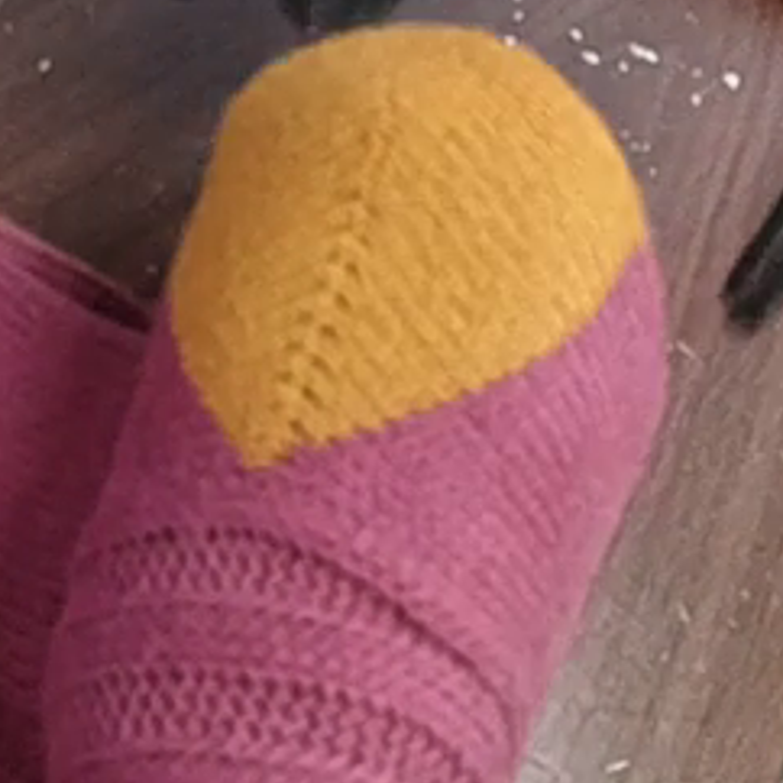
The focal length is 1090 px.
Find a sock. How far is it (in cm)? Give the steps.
Location: (389, 425)
Edge pixels: (105, 486), (567, 644)
Span in the image = sqrt((567 - 105)^2 + (644 - 486)^2) = 488 px
True span: about 3.9 cm
Depth = focal length * true span / span in the image = 1090 * 3.9 / 488 = 8.7 cm
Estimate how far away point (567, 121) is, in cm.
9.2
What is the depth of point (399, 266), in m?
0.084
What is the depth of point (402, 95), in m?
0.091
